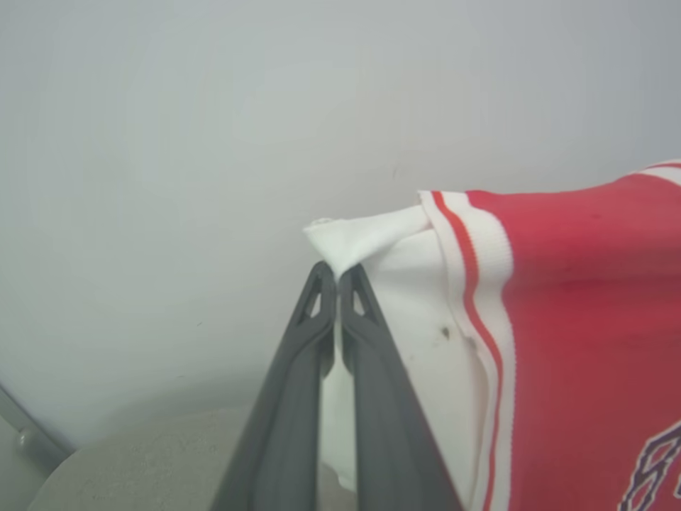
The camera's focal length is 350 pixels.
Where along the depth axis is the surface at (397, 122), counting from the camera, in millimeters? 419 millimeters.
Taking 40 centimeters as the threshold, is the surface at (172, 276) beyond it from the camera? Yes.
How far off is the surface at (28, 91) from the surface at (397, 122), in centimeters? 41.8 centimeters.
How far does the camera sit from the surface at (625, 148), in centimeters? 45.4 centimeters.
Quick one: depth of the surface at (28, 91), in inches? 14.8 inches.
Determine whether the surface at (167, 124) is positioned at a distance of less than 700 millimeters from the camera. Yes.
